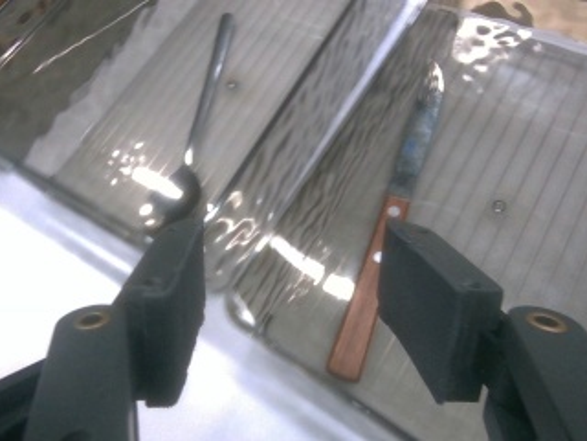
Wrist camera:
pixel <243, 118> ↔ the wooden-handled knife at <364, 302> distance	5.6 inches.
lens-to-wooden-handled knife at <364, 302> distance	7.9 inches.
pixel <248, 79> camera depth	10.9 inches.
